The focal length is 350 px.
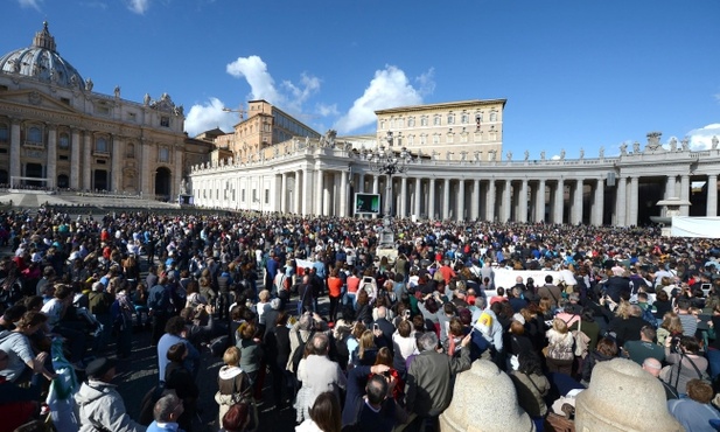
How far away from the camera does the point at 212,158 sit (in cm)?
7612

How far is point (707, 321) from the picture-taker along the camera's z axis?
21.5ft

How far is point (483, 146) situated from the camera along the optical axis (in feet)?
189

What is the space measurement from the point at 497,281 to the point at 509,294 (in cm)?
360

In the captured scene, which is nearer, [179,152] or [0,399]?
[0,399]

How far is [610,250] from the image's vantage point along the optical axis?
52.1 feet

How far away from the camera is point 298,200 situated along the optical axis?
4125 cm

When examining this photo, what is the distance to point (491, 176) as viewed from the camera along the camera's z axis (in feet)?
151

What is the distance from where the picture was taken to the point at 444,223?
1298 inches

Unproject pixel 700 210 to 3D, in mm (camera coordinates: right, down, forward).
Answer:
(41488, -639, 42562)

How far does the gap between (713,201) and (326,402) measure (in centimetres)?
4925

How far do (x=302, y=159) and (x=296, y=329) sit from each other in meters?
35.9

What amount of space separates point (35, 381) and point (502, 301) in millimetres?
6393

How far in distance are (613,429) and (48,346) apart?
17.7 ft

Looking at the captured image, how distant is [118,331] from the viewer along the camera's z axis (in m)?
6.55

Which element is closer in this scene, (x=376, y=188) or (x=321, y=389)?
(x=321, y=389)

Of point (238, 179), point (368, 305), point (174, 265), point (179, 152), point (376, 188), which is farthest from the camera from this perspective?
point (179, 152)

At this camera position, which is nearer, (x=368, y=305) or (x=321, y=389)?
(x=321, y=389)

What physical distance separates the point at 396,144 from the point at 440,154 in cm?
844

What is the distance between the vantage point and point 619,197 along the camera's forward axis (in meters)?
39.7

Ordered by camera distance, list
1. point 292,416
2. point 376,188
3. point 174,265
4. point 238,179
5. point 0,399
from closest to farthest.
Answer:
1. point 0,399
2. point 292,416
3. point 174,265
4. point 376,188
5. point 238,179

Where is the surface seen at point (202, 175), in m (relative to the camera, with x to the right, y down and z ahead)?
(-29.24, -7.47, 64.88)

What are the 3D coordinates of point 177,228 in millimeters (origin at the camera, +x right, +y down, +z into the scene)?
(-9960, 670, 19125)
